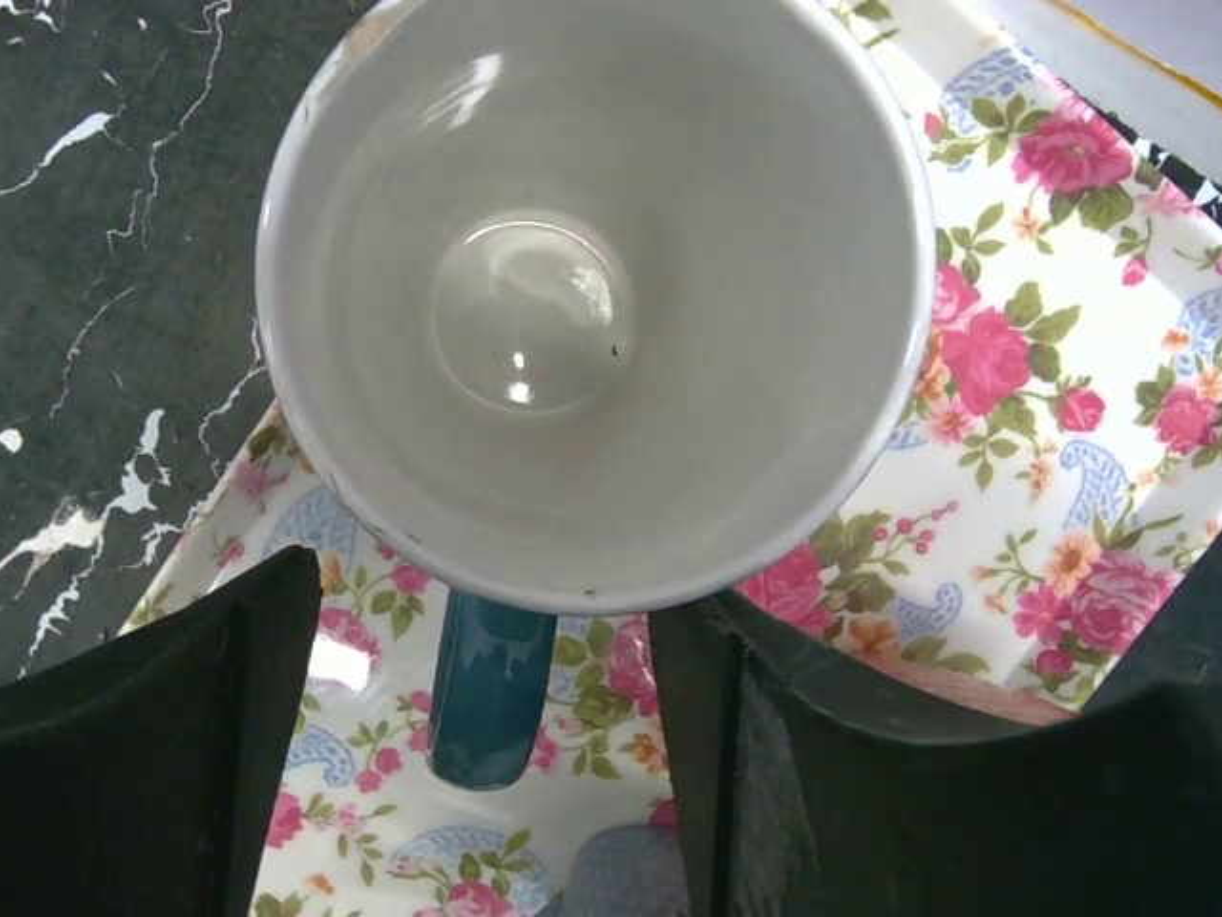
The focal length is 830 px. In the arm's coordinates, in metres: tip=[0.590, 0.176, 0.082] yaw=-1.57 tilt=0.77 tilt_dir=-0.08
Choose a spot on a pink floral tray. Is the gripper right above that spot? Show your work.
Pink floral tray: pixel (1125, 440)
Where the gripper would land: (468, 512)
Error right in the picture ≈ 0.176 m
Error up in the picture ≈ 0.017 m
Picture right, in the arm's axes = (cos(yaw), sin(yaw)) = (cos(-1.57), sin(-1.57)) = (0.001, -1.000)
Picture up, in the arm's axes = (-sin(yaw), cos(yaw)) = (1.000, 0.001)
Move = error right × picture right + error up × picture up = 0.176 × (0.001, -1.000) + 0.017 × (1.000, 0.001) = (0.017, -0.176) m
Goal = tip + move = (0.590, 0.176) + (0.017, -0.176) = (0.607, 0.000) m
Length of the move = √(0.017² + (-0.176)²) = 0.177 m
Lined up (within 0.02 m)? 0.177 ≥ 0.02, so no
